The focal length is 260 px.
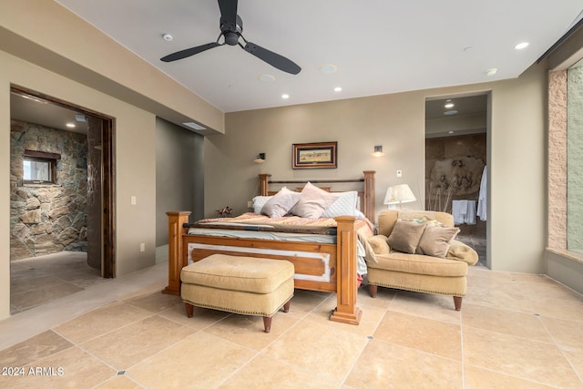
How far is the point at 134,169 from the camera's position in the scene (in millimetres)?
3693

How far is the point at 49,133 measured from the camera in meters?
4.77

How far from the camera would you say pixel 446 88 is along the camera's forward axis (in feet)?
13.0

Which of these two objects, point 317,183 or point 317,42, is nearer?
point 317,42

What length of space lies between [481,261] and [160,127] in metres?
6.59

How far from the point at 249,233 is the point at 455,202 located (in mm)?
5365

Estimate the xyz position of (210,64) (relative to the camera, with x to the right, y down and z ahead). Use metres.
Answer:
(-1.02, -1.66, 3.26)

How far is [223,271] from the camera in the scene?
2.04 m

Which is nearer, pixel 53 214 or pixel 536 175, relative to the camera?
pixel 536 175

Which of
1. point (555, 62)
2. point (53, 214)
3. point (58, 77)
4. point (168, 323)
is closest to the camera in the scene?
point (168, 323)

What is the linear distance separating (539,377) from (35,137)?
709 centimetres

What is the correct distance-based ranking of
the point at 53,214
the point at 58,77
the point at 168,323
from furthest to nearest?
1. the point at 53,214
2. the point at 58,77
3. the point at 168,323

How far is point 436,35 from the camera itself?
2.70 m

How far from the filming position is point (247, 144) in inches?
200

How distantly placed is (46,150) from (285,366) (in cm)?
574

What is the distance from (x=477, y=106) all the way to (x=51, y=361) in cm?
671

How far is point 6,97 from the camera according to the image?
7.62ft

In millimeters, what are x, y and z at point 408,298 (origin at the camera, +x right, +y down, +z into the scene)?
(1227, 1089, 2691)

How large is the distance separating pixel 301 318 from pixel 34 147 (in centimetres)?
553

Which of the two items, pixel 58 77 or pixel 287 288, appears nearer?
pixel 287 288

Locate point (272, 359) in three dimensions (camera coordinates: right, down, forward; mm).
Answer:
(-121, 1072, 1669)

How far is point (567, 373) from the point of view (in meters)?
1.54

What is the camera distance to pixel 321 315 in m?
2.29
